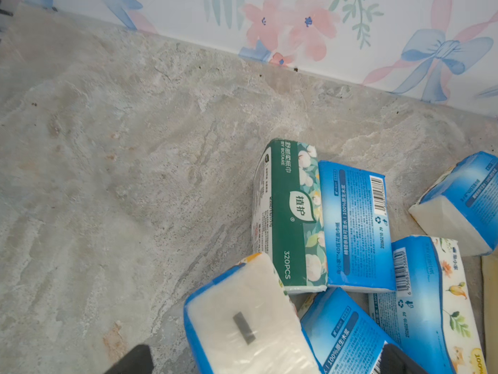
How far forward, along the gripper's axis, is the green floral pack from the tips of the jaws in inches? Answer in JSON. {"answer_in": 5.3}
How far must I translate sideways so my jaws align with the green floral pack in inches? Answer in JSON. Use signs: + is right. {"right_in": 1.0}
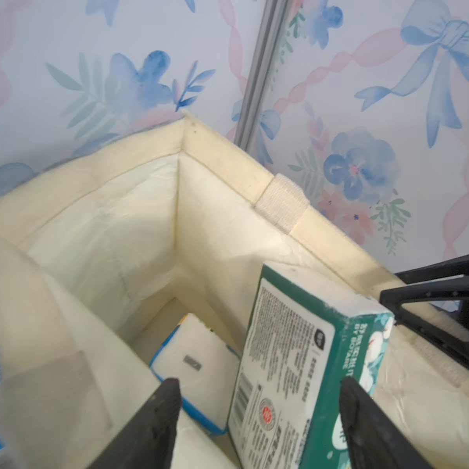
How far forward, along the gripper's axis, is the white blue-edged pack near [196, 357] from the tips of the jaws in inches? Answer in JSON. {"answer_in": 4.5}
How far must I translate sideways so my jaws align with the white blue-edged pack near [196, 357] in inches? Answer in JSON. Count right as positive. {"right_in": -2.5}
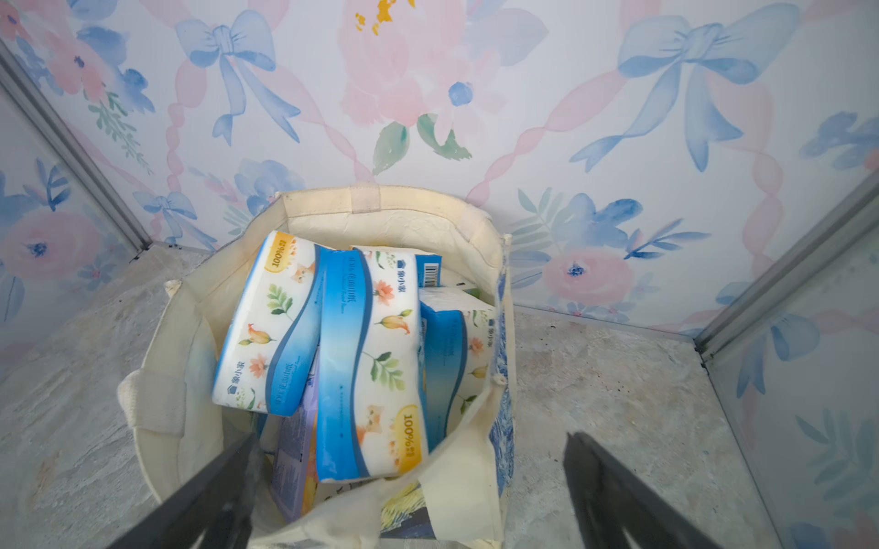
How far forward, along the gripper's axis, is the canvas bag near [328, 209] from the tips of the jaws in inches? Answer in JSON. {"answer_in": 11.7}
How far must I translate sideways so my jaws align with the tissues near [366, 362] in inches? Answer in JSON. Count right as positive. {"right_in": -1.4}
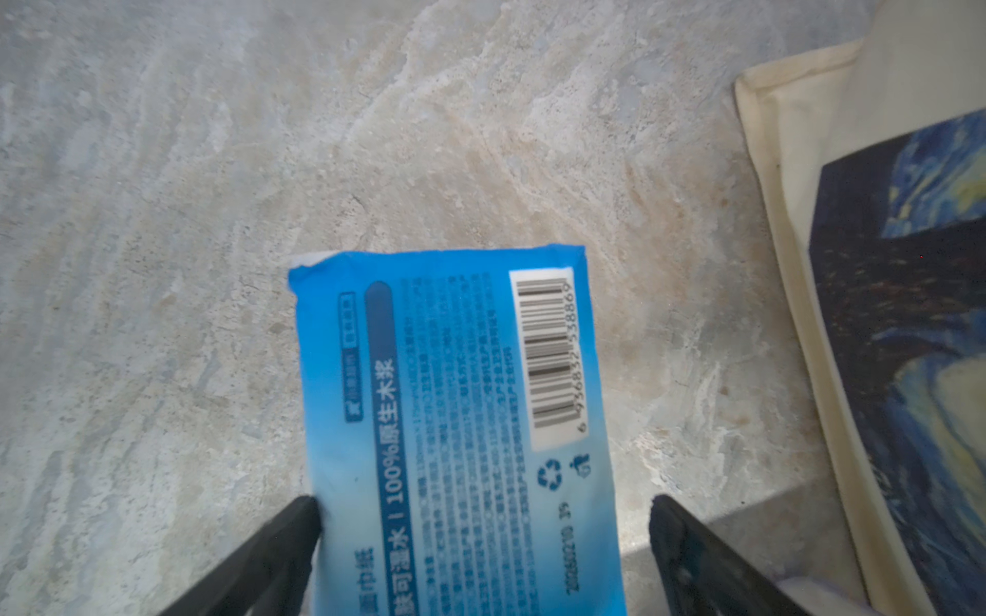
How far forward, along the gripper's axis, is the blue pack near [453, 400] from the tips of the jaws in inches? Answer in JSON. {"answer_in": 0.3}
How far must I translate sideways so my jaws align with the blue pack near [453, 400] in inches? Answer in JSON. Use signs: + is right. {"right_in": -0.3}
